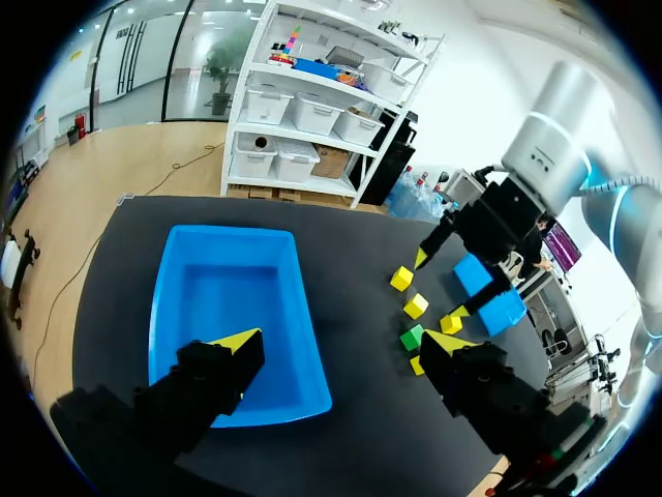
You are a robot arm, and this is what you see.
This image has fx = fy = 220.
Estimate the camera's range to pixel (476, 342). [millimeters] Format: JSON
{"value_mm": 392}
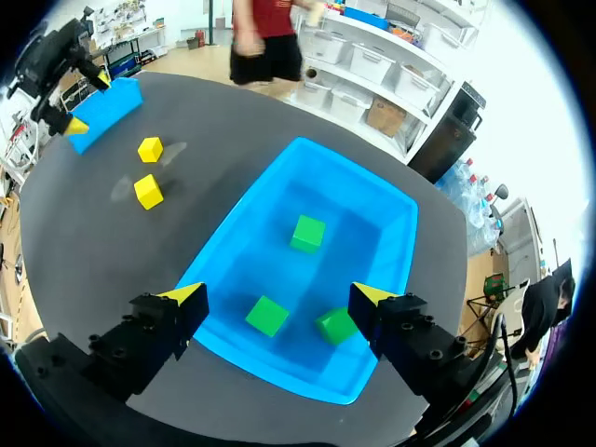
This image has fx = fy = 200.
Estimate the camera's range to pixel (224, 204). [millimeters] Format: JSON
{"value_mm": 246}
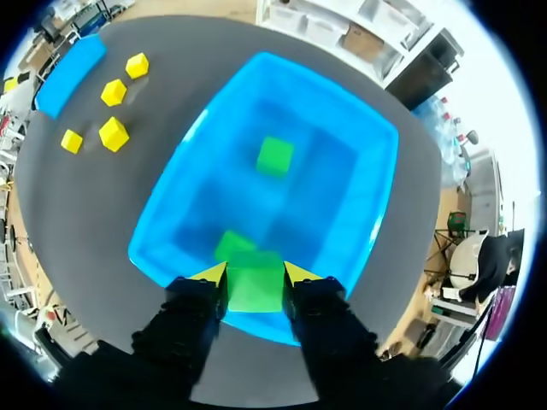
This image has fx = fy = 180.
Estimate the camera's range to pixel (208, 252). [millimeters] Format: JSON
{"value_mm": 178}
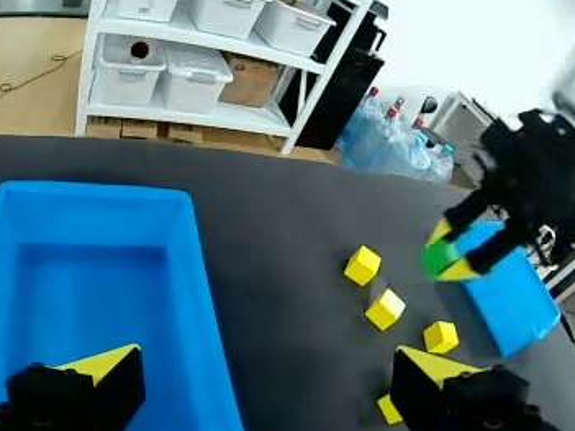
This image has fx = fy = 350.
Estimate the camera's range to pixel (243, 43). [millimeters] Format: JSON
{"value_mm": 1337}
